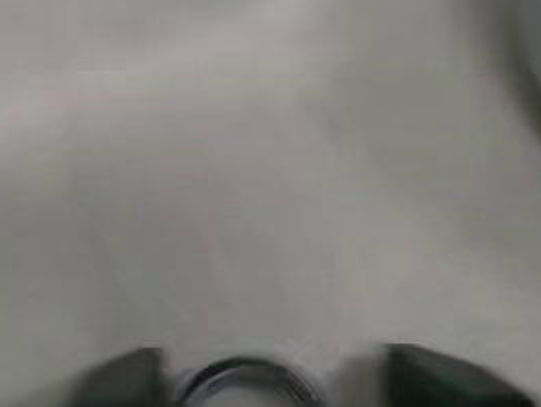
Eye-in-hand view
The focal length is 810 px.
[request] In terms of distance to the camera, which is greater: the spot at [101, 283] or the spot at [125, 48]?
[reply] spot at [125, 48]
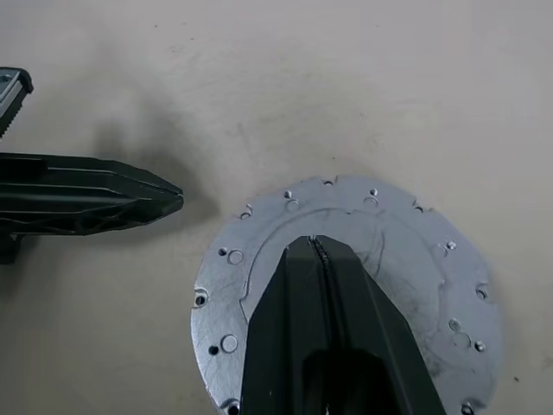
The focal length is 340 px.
[request] In terms of distance to the camera, which is greater: the spot at [141, 301] or the lid at [398, 260]?
[reply] spot at [141, 301]
